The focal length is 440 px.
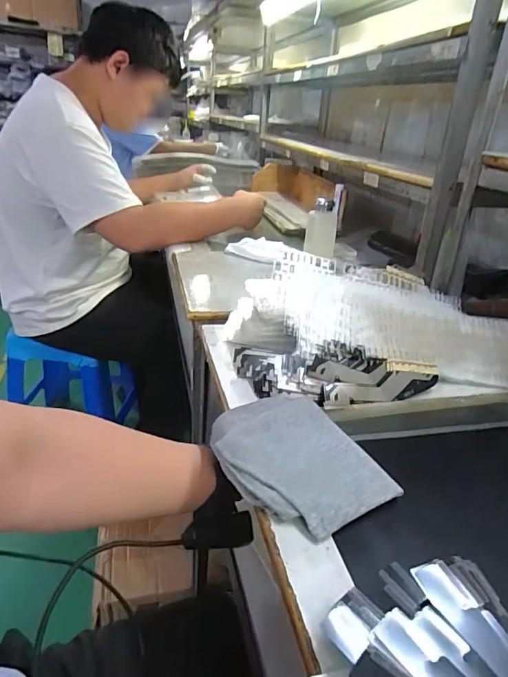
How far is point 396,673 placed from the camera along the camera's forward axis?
0.746ft

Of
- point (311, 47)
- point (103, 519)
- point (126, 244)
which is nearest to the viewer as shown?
point (103, 519)

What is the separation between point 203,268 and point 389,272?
0.413 meters

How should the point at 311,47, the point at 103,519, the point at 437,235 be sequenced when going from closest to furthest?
the point at 103,519 < the point at 437,235 < the point at 311,47

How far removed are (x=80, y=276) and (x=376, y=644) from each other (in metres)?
1.106

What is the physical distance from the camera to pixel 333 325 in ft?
1.697

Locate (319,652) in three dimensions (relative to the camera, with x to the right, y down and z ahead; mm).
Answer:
(38, 182, 257)

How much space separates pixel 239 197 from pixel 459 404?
713mm

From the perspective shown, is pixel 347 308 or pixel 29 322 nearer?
pixel 347 308

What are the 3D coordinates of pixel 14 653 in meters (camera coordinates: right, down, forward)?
(-0.227, 0.298, 0.419)

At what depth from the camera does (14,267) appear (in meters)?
1.098

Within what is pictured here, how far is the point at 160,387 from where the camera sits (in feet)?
4.302

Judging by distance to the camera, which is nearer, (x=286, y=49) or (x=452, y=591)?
(x=452, y=591)

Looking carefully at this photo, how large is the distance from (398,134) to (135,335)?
1.000m

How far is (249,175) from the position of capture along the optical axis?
154.6 cm

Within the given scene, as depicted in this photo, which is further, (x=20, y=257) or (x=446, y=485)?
(x=20, y=257)

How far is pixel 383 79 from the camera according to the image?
1.266m

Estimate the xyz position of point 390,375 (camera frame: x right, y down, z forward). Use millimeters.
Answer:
(154, 42, 501)

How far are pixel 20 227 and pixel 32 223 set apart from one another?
37 millimetres

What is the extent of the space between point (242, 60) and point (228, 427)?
269.9 cm

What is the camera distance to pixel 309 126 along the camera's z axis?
1.813 metres

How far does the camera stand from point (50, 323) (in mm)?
1156

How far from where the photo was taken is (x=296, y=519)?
1.088 ft
